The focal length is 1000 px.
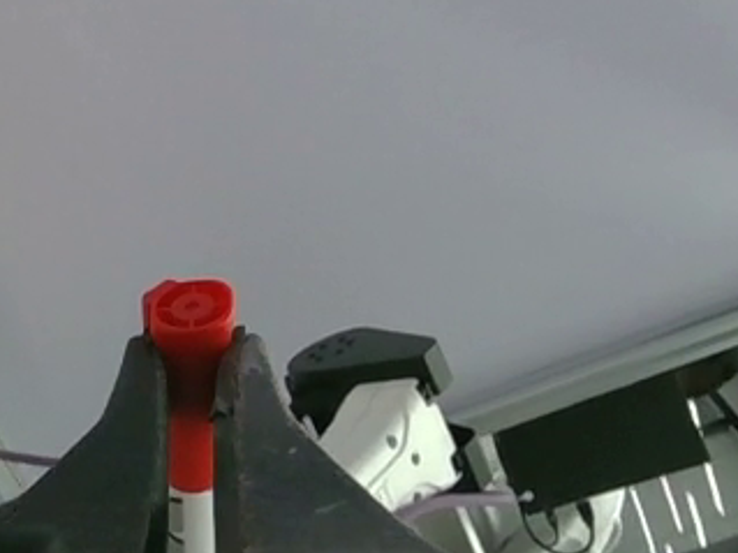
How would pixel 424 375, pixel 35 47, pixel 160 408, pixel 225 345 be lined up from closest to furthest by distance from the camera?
1. pixel 160 408
2. pixel 225 345
3. pixel 424 375
4. pixel 35 47

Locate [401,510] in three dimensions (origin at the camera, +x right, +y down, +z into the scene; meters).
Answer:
(0.014, 0.125, 0.556)

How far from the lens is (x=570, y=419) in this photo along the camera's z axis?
1.104 metres

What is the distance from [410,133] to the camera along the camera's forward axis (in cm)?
88.9

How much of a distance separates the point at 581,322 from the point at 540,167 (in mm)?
174

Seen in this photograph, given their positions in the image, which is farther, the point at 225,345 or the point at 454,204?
the point at 454,204

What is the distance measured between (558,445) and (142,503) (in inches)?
41.76

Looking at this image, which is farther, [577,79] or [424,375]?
[577,79]

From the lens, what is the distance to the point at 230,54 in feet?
2.727

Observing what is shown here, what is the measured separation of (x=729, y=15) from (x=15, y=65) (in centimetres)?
60.1

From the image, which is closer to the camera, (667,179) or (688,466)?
(667,179)

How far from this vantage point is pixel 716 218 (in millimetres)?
978

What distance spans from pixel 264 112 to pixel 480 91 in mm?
186

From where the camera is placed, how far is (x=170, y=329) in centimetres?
13.2

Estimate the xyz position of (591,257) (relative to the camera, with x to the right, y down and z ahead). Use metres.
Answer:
(0.200, -0.019, 0.979)

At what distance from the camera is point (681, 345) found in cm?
103.0

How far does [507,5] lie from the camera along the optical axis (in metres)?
0.847

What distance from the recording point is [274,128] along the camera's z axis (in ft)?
2.847

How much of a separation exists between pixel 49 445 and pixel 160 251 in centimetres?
25.3

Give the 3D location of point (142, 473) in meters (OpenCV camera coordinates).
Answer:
(-0.021, 0.018, 0.090)

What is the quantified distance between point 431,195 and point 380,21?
0.553 feet

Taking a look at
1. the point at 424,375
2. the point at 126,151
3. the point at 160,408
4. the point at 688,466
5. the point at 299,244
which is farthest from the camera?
the point at 688,466

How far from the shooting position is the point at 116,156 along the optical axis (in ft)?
2.814
